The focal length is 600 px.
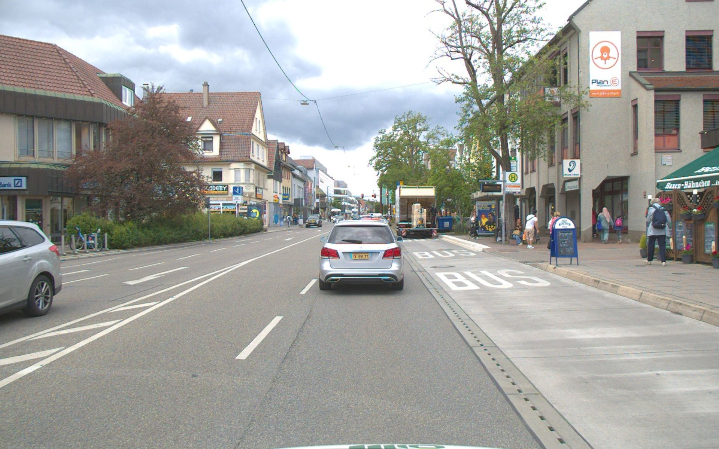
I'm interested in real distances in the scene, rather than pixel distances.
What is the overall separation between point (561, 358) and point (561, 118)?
77.1ft

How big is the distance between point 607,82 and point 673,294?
21.8 m

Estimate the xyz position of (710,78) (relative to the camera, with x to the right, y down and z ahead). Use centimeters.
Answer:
(1617, -637, 2832)

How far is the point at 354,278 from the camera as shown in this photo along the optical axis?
38.9ft

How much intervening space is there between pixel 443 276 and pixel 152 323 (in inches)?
339

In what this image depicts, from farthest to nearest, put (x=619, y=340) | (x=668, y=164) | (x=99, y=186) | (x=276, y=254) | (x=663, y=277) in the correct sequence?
(x=99, y=186) > (x=668, y=164) > (x=276, y=254) > (x=663, y=277) > (x=619, y=340)

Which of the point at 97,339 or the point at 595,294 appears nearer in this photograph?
the point at 97,339

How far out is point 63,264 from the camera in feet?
33.2

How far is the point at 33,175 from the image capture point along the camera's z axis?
3197cm

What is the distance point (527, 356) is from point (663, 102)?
83.1 ft

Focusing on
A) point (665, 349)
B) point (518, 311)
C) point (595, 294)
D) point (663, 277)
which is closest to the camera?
point (665, 349)

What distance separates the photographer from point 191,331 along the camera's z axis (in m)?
8.16

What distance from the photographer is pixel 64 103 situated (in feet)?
115

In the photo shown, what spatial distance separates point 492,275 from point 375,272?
481cm

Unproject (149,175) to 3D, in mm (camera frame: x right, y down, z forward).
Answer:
(-11622, -2312, 32490)

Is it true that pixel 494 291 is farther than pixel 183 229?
No

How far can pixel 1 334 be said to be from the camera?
26.0ft

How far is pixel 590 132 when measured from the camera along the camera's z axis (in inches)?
1143

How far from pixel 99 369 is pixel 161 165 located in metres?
28.4

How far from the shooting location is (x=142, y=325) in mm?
8546

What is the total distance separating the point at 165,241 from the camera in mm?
34610

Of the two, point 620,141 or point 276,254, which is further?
point 620,141

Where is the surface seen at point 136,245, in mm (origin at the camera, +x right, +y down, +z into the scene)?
(-11942, 1211, 31504)
